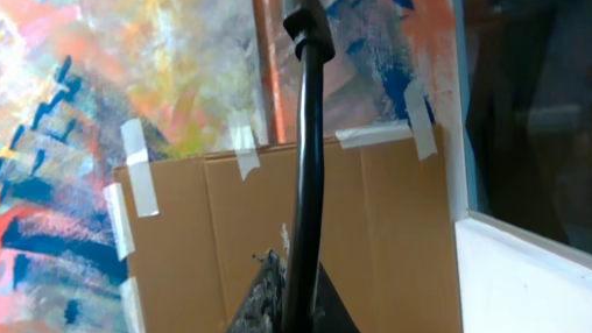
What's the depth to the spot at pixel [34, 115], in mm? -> 843 mm
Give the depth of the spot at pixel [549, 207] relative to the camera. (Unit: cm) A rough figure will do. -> 75 cm
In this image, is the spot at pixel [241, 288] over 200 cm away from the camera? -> No
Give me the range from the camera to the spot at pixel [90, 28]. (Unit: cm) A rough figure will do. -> 84 cm
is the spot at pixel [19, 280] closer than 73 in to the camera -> Yes
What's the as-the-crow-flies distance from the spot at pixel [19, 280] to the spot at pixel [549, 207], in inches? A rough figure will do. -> 46 in
